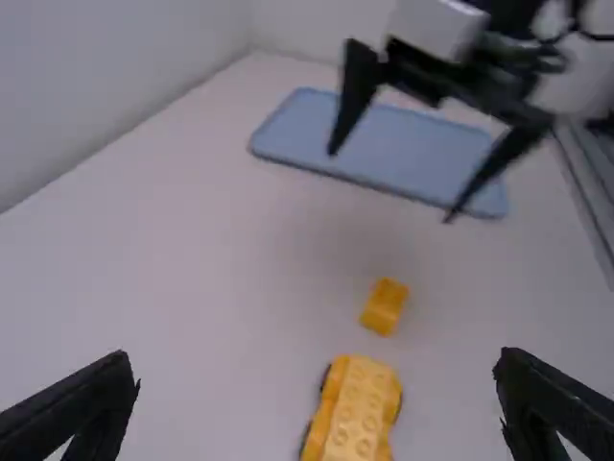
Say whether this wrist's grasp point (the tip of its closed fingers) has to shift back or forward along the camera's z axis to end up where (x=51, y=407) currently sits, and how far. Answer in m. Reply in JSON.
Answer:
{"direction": "back", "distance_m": 0.029}

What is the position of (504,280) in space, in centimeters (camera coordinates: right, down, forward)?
(21.6, 5.3, 42.7)

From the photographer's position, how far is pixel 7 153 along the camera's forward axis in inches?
16.15

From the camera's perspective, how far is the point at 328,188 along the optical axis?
0.515m

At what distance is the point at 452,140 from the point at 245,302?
1.627 ft

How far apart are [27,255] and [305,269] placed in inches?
10.88

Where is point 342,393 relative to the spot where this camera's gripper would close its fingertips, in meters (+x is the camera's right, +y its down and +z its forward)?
(0.018, 0.078, 0.170)

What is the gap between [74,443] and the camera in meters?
0.080

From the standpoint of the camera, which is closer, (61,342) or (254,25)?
(61,342)

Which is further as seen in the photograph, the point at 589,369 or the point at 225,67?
the point at 225,67

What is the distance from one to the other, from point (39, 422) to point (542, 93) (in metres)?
0.949

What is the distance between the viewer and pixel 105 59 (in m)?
0.500

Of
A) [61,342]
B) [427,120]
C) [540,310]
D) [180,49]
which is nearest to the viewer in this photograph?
[61,342]

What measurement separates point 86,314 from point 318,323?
0.205m

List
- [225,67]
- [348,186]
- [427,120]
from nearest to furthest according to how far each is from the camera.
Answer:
[348,186] < [427,120] < [225,67]

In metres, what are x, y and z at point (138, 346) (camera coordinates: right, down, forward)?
(-0.148, 0.093, 0.311)

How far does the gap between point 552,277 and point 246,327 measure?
0.361 meters

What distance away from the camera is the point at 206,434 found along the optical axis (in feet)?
0.879

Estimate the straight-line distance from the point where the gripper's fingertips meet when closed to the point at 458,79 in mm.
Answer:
208

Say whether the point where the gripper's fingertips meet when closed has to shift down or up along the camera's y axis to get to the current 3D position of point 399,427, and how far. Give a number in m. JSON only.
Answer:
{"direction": "down", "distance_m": 0.116}

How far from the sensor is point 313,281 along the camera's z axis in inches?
15.31

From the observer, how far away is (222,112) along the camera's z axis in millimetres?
644

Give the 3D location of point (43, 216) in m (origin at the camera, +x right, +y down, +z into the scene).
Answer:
(-0.299, -0.019, 0.408)

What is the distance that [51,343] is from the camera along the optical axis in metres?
0.304

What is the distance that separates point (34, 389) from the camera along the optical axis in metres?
0.276

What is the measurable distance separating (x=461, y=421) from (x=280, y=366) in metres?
0.154

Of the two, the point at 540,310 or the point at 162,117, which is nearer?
the point at 540,310
